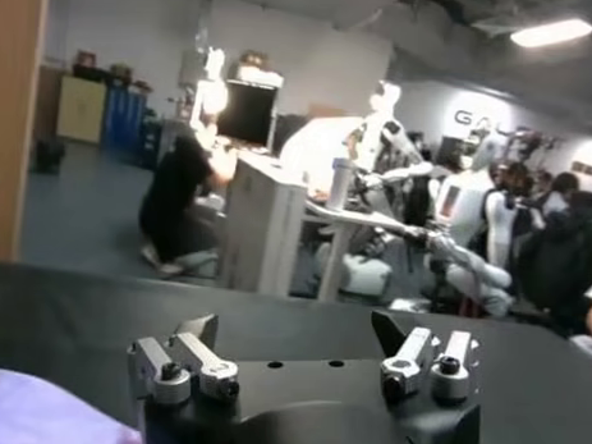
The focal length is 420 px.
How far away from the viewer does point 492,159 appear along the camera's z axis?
6.925 feet

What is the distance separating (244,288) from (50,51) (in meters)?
6.409

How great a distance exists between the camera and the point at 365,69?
6.671 metres

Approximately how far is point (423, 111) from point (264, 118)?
16.272ft

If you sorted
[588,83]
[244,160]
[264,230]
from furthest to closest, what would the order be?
[588,83] > [244,160] > [264,230]

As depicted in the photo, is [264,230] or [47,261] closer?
[264,230]

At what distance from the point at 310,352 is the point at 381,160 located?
277.6cm

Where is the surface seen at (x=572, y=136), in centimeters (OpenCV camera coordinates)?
(408.9, -126.9, 633.6)

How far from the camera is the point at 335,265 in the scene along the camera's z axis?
1717mm

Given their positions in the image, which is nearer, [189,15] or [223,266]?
[223,266]

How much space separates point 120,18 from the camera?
6160mm

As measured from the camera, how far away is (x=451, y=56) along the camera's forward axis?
21.400ft

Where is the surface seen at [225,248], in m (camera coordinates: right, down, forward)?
(-0.343, 0.130, 2.028)

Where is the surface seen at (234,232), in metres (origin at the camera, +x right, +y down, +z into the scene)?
(-0.277, 0.046, 1.882)

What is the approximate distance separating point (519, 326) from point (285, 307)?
0.481 meters

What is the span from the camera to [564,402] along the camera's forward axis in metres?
0.563

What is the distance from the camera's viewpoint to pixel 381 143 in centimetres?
311.2

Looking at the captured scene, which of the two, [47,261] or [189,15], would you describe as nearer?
[47,261]

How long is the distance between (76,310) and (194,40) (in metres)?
6.646

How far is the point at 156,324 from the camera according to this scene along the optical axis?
0.497 m

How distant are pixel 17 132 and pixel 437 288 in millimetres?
2262

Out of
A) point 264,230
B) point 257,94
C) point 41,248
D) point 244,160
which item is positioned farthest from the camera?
point 41,248

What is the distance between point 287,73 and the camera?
21.559 ft
